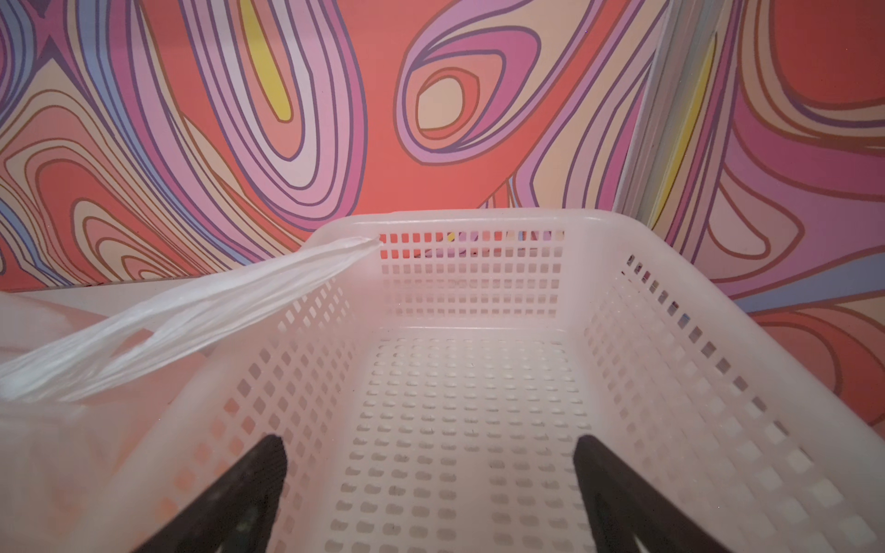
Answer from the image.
Query: Quick one: is the white basket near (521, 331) leftward of the tool tip? Answer yes or no.
Result: no
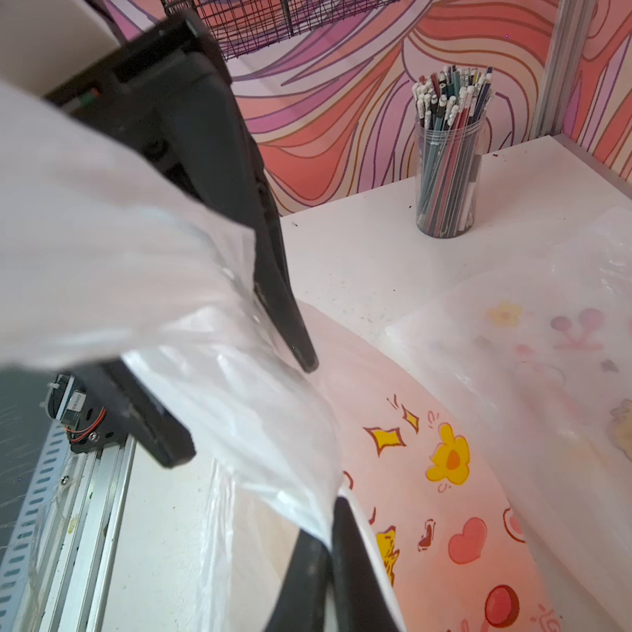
Query: Quick one: is the pen cup leftward of the tool tip? Answer yes or no.
Result: no
